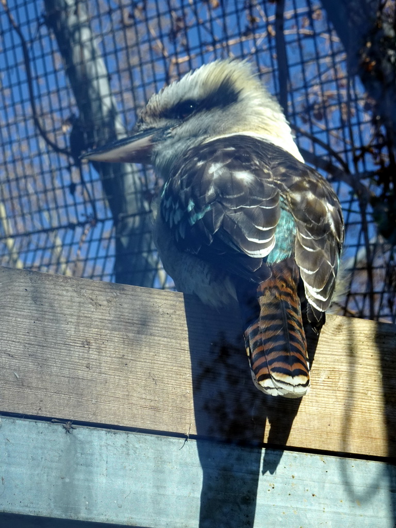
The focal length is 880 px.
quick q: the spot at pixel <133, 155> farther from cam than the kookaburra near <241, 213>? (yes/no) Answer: yes
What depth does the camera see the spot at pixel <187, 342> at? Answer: 80.3 centimeters
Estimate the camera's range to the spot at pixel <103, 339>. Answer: 78.1 centimeters
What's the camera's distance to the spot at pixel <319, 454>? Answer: 80.3 centimeters
